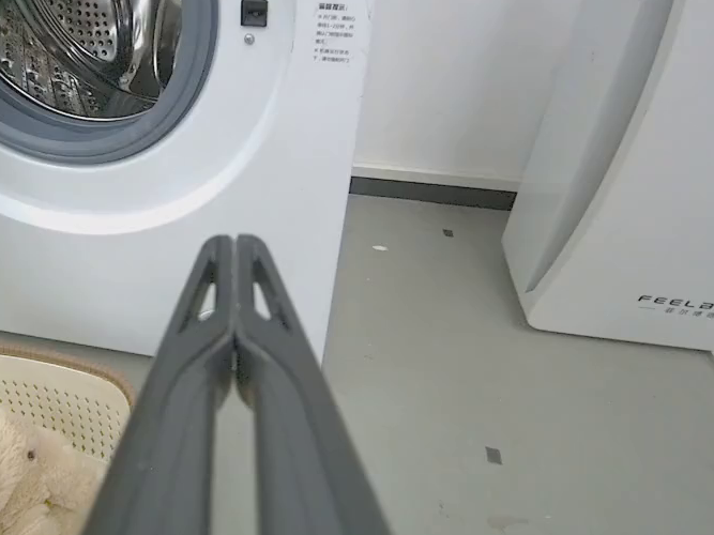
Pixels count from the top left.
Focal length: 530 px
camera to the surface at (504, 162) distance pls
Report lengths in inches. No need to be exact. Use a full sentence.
Seen from the camera, the surface at (504, 162) lies at a depth of 42 inches.

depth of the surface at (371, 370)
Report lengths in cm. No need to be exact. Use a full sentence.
The surface at (371, 370) is at a depth of 78 centimetres.

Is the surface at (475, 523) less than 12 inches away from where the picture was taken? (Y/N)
N

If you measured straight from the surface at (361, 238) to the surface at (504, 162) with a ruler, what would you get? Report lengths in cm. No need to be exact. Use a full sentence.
The straight-line distance between the surface at (361, 238) and the surface at (504, 162) is 30 centimetres.

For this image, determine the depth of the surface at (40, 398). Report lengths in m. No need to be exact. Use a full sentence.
Measured from the camera, the surface at (40, 398) is 0.54 metres away.

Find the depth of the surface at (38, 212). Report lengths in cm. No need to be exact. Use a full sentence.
The surface at (38, 212) has a depth from the camera of 54 centimetres.

